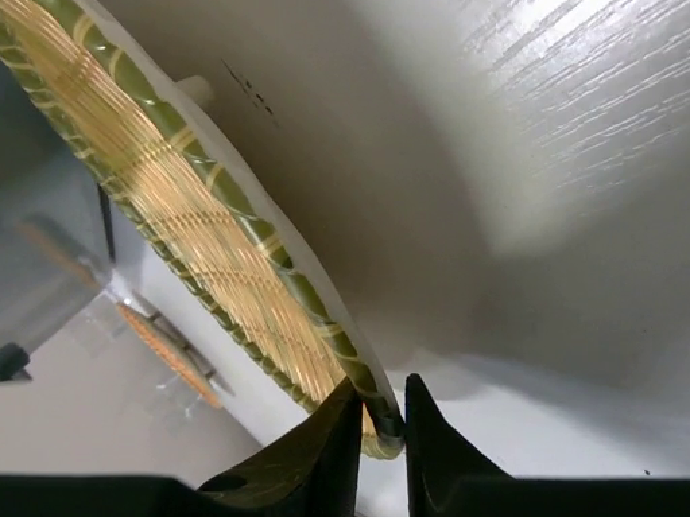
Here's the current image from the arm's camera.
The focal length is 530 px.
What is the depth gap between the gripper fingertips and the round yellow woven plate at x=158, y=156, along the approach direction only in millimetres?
52 mm
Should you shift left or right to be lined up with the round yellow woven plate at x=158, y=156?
left
